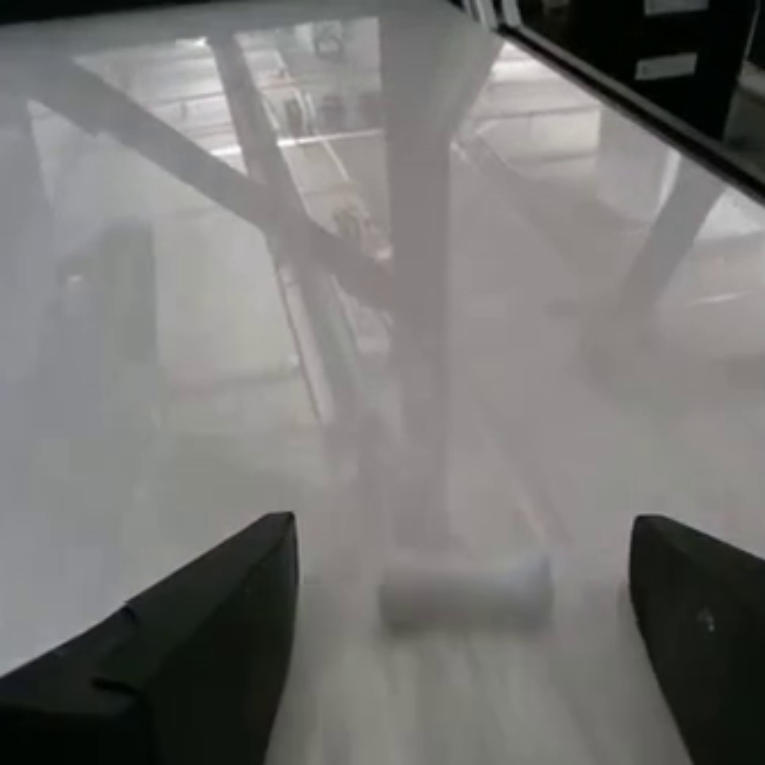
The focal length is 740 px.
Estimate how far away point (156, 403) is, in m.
0.14
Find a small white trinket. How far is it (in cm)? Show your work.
Location: (464, 592)
Edge pixels: (379, 601), (552, 590)
Size in the image = √((552 − 379)² + (601 − 590)²) = 173 px
Real size ≈ 2.5 cm
Distance = focal length × real size ÷ size in the image = 740 × 2.5 ÷ 173 = 10.7 cm
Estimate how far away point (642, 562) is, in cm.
10.3
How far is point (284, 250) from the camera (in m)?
0.19
